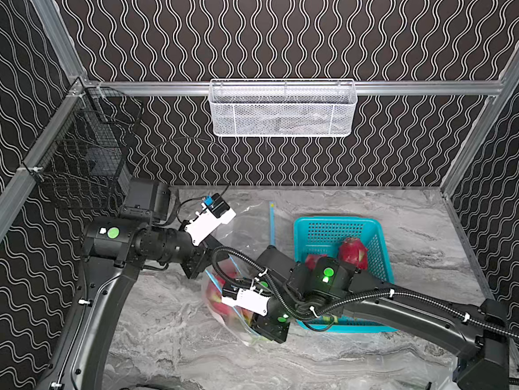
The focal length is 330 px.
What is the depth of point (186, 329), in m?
0.900
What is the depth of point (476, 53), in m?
0.894
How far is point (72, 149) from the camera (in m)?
0.946
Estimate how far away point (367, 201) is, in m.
1.198
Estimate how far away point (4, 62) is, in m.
0.679
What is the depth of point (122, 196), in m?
1.248
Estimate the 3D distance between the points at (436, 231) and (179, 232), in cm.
88.2
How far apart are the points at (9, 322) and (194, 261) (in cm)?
45.6
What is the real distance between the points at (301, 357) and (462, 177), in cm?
85.5
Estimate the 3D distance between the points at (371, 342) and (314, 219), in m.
0.374
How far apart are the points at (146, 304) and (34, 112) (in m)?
0.554
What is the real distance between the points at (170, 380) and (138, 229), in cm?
53.3
